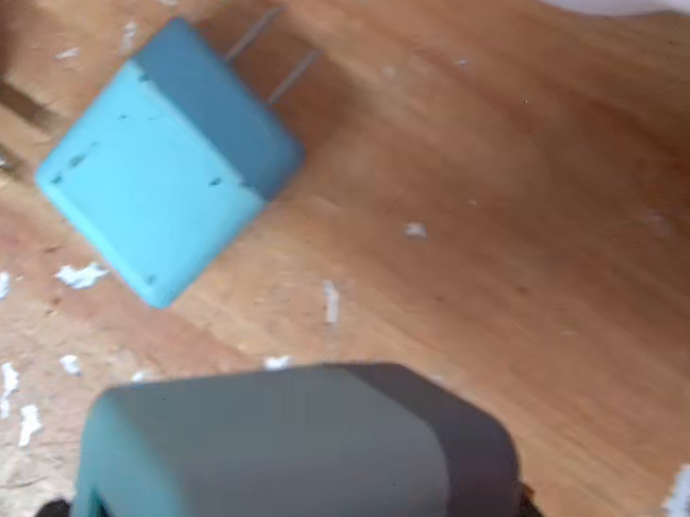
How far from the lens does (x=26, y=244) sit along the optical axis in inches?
6.74

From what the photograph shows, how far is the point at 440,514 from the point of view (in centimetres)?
7.8

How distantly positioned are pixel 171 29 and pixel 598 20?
0.343 ft

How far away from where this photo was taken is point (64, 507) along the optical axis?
0.307 ft

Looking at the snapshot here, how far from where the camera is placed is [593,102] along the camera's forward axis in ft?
0.585

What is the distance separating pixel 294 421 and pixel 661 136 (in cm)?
14.0

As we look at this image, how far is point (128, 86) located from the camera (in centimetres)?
14.3

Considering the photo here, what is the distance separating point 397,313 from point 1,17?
11.8cm

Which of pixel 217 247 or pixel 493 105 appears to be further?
pixel 493 105

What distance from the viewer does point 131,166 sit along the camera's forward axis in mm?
145

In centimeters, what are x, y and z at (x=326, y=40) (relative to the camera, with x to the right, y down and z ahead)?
(-0.5, -5.0, 17.1)

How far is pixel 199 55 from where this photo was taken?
14.3 cm

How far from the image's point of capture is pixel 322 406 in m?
0.081

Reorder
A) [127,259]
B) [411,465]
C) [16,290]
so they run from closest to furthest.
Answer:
[411,465] → [127,259] → [16,290]

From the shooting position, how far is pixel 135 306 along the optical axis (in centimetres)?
17.5

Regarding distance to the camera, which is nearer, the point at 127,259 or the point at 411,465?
the point at 411,465

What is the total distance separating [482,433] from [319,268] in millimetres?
98

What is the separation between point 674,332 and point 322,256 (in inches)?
3.45

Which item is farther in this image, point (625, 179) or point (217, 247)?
point (625, 179)

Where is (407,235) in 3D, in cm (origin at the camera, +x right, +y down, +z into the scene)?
(1.5, -0.6, 17.9)

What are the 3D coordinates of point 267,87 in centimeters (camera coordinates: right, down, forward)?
(-1.9, -4.0, 17.1)

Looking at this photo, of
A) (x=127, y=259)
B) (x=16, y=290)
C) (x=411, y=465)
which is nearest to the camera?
(x=411, y=465)
